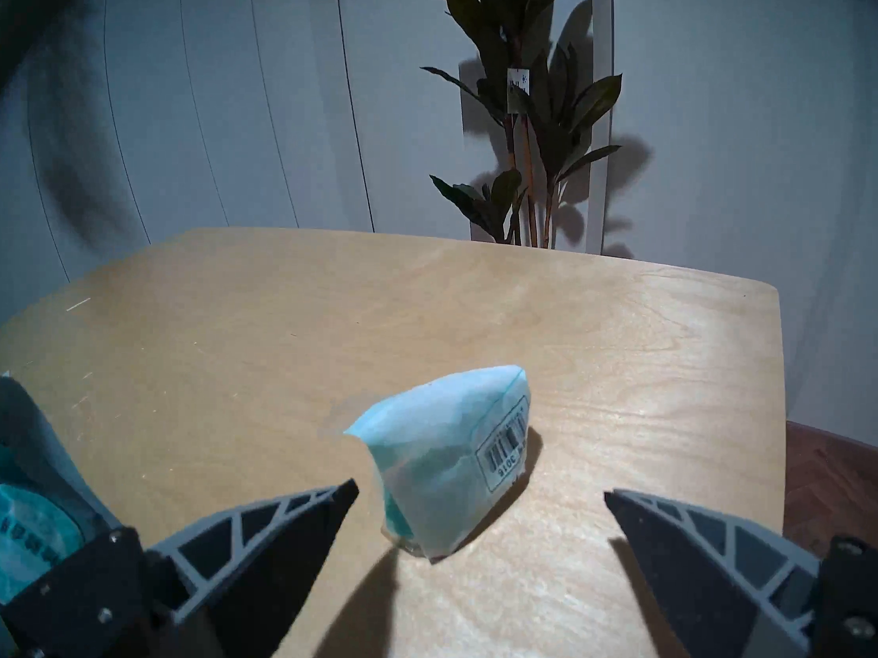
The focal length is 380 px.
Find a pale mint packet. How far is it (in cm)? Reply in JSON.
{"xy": [446, 443], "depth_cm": 11.7}
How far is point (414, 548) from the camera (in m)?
0.138
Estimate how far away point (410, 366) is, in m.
0.246
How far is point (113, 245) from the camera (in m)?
1.373
